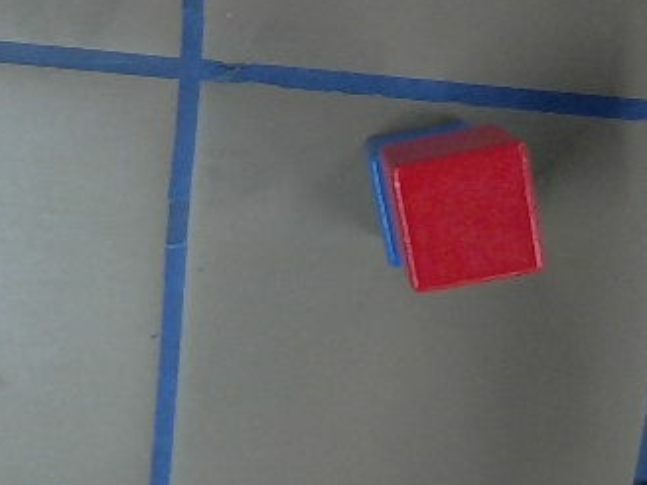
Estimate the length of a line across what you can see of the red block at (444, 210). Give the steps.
True size ≈ 5.0 cm
Edge pixels: (395, 219), (533, 194)
Apparent size = √((533 − 395)² + (219 − 194)²) = 140 px
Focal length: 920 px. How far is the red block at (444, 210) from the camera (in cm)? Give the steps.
Distance from the camera = focal length × true size ÷ apparent size = 920 × 5.0 ÷ 140 = 32.9 cm
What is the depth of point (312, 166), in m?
0.428
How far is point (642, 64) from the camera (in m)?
0.415
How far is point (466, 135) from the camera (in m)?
0.374
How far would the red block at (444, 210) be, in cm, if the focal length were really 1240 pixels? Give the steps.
Distance from the camera = focal length × true size ÷ apparent size = 1240 × 5.0 ÷ 140 = 44.3 cm
